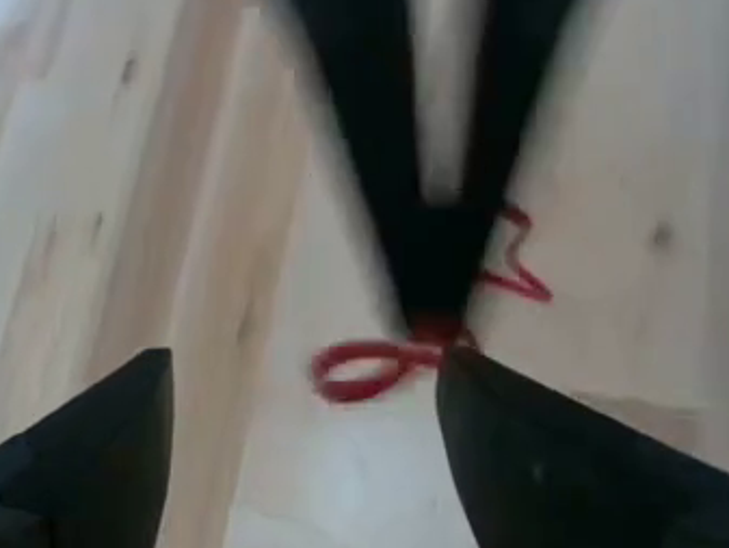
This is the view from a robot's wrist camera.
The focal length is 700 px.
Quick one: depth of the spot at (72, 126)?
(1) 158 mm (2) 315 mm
2

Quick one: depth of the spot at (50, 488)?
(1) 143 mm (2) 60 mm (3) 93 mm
2

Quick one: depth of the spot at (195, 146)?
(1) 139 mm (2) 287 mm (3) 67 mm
2

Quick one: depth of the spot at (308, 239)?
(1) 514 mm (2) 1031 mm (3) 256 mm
3

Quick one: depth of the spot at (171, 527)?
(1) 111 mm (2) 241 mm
2

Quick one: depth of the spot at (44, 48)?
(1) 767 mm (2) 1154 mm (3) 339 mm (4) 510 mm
3

